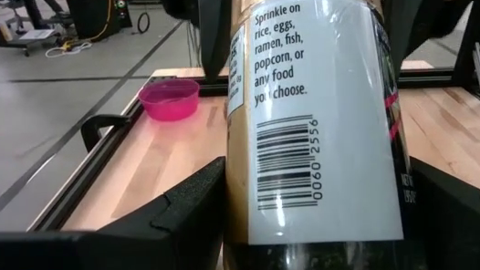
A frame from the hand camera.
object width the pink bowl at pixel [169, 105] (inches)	4.1
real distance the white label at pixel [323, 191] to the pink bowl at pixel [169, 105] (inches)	21.3
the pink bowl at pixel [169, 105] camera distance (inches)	22.1
